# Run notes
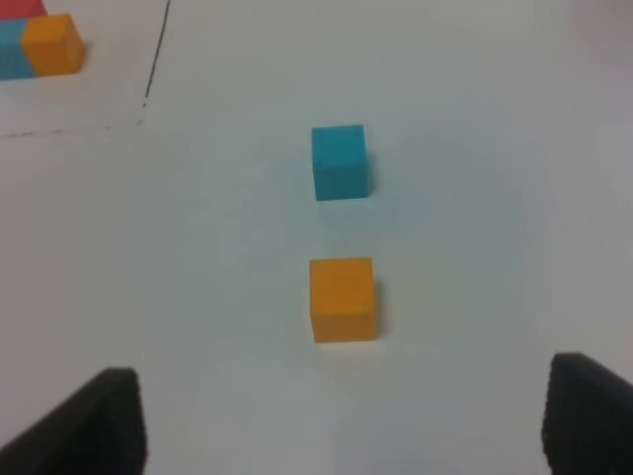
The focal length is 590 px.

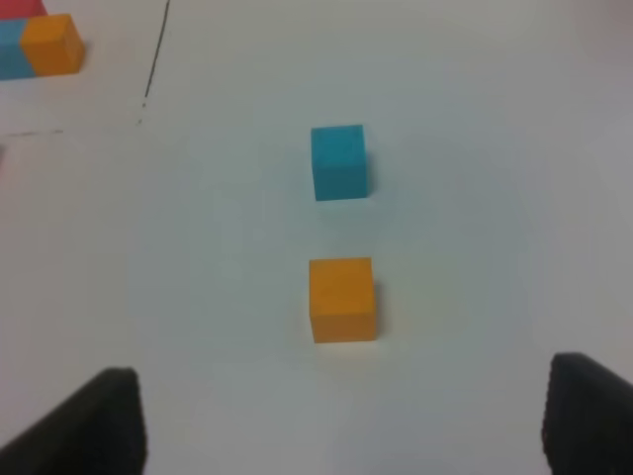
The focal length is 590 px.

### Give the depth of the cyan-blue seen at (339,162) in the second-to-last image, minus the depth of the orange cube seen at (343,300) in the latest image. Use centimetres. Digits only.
6.9

